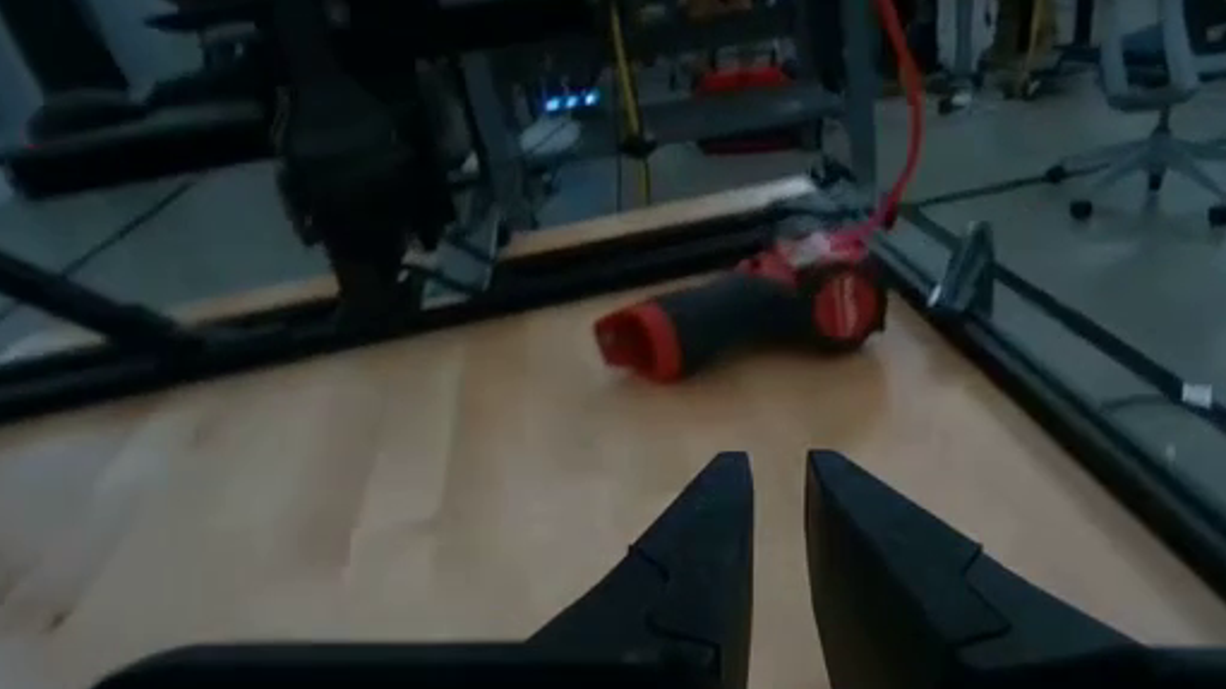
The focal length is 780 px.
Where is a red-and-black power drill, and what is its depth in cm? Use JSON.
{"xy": [804, 296], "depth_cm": 45.3}
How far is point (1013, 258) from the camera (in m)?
2.337
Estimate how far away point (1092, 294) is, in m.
2.099
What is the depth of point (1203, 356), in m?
1.777
